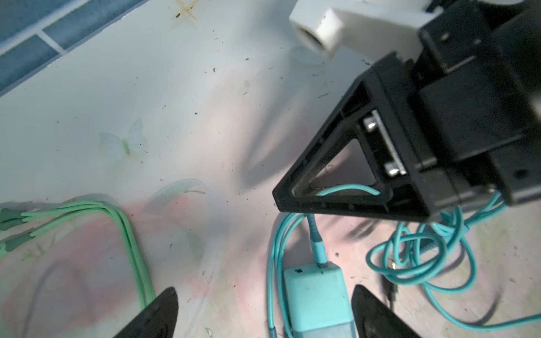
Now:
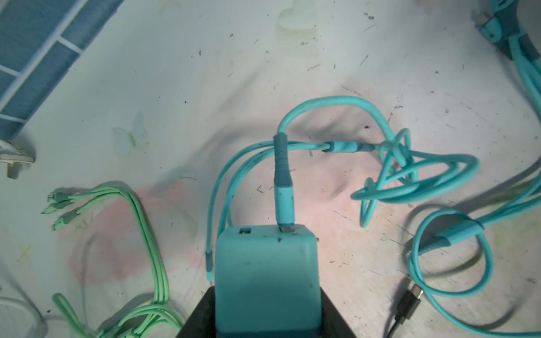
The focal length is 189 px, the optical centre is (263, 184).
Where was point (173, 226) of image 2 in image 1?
[172, 247]
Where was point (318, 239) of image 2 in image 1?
[337, 253]
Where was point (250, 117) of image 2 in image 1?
[265, 133]
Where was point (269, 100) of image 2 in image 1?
[284, 119]
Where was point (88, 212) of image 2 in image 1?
[47, 235]
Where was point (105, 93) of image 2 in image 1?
[95, 96]
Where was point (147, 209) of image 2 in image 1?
[139, 228]
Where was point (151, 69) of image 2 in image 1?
[157, 78]
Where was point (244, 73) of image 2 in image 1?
[260, 93]
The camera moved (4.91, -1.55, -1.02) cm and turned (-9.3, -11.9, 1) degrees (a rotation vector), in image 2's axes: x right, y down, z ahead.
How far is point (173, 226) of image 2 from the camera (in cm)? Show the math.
In image 1: (172, 247)
Lens distortion: small
Corrected for the turn = (172, 247) rotated by (9.3, 11.9, -1) degrees = (220, 212)
Disparity in x = 220 - 173 = 47 px
Pixels from centre = 220 - 263 = -43 px
Depth = (focal length * move right - pixels from centre * move ahead) / disparity = (189 * 4.91 - (-43) * (-1.02)) / 47 = (927.99 - 43.86) / 47 = 884.13 / 47 = 18.8 cm
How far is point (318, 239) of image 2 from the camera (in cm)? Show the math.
In image 1: (337, 253)
Lens distortion: small
Corrected for the turn = (337, 253) rotated by (9.3, 11.9, -1) degrees = (383, 224)
Disparity in x = 383 - 318 = 65 px
Pixels from centre = 383 - 263 = 120 px
Depth = (focal length * move right - pixels from centre * move ahead) / disparity = (189 * 4.91 - 120 * (-1.02)) / 65 = (927.99 - (-122.4)) / 65 = 1050.39 / 65 = 16.2 cm
